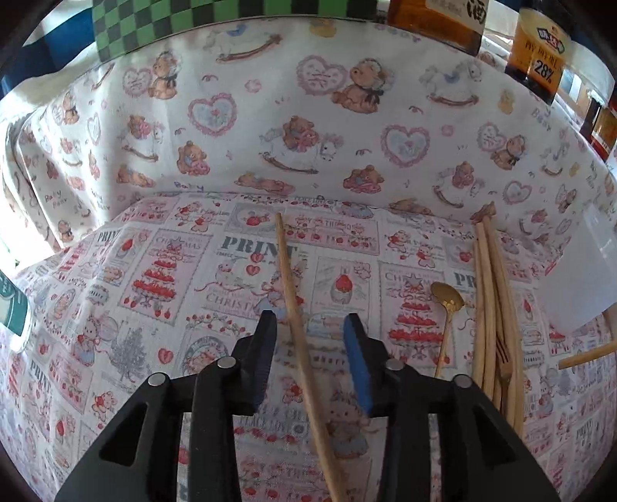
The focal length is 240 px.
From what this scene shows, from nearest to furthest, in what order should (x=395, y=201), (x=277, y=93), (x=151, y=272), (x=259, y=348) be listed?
(x=259, y=348) → (x=277, y=93) → (x=151, y=272) → (x=395, y=201)

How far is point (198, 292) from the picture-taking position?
13.8cm

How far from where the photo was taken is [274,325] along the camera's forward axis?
108mm

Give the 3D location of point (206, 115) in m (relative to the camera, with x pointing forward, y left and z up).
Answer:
(0.128, 0.067, 0.096)

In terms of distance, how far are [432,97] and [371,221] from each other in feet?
0.353

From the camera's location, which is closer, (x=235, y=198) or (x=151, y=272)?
(x=151, y=272)

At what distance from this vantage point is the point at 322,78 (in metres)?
0.109

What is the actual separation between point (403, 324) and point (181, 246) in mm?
162

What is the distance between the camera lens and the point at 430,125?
0.125 meters

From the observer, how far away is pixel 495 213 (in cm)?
17.6

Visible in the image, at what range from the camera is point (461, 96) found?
0.102 meters

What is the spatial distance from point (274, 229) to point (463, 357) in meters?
0.160

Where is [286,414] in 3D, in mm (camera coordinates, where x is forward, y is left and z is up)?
(100, 10, -78)

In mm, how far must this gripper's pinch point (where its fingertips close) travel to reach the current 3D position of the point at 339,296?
26

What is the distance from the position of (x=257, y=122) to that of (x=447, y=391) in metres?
0.172

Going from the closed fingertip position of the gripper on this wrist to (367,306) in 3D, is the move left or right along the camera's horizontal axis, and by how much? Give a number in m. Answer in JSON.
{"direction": "right", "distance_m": 0.037}

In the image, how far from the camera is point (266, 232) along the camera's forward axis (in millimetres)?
171

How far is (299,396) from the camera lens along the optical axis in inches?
4.18

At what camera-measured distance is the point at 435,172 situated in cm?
15.3

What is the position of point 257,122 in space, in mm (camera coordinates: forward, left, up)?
(133, 32, 87)

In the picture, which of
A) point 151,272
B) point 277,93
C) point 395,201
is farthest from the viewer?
point 395,201

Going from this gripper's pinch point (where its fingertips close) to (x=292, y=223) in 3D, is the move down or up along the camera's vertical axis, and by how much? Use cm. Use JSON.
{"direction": "up", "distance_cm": 6.1}

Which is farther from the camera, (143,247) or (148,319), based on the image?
(143,247)

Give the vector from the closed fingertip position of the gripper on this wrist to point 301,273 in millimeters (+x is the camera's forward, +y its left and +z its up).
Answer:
(21, 3, 25)

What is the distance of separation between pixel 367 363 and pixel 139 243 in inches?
7.30

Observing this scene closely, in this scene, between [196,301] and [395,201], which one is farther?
[395,201]

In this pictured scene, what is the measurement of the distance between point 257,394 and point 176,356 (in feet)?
0.239
